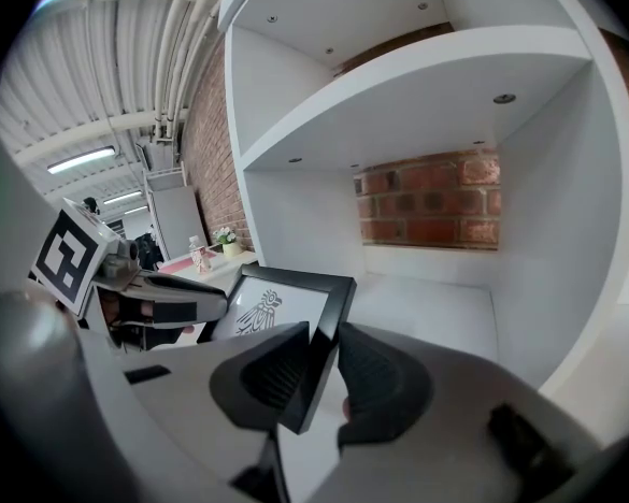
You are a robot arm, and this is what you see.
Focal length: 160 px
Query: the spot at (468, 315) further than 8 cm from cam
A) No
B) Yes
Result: B
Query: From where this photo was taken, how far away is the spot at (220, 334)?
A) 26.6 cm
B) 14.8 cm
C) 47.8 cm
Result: B
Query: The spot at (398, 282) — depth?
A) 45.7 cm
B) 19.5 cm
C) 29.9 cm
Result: C
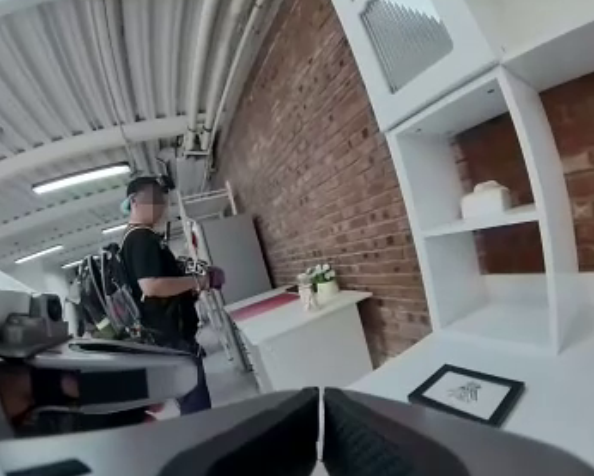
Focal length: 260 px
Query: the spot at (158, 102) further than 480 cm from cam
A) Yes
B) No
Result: B
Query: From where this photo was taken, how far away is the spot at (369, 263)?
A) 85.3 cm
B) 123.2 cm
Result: B
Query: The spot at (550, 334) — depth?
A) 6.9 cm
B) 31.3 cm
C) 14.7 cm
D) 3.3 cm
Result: B
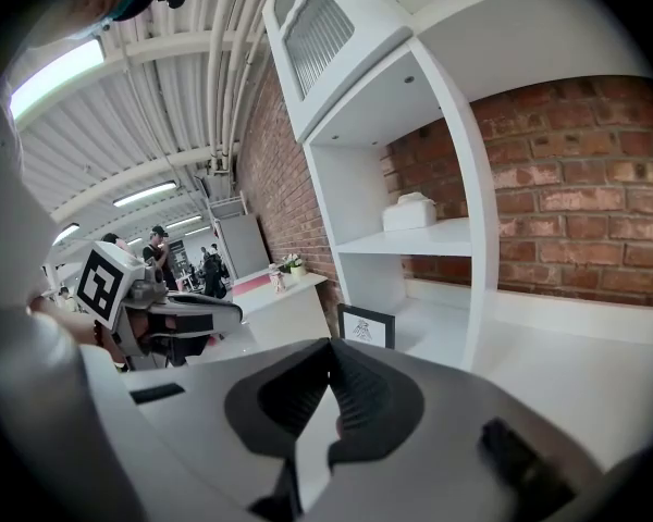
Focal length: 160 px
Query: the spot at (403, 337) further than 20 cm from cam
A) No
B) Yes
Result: B
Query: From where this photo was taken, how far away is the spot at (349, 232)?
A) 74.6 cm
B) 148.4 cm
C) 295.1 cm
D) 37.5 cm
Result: D
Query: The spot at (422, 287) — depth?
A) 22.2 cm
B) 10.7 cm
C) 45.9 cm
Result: C
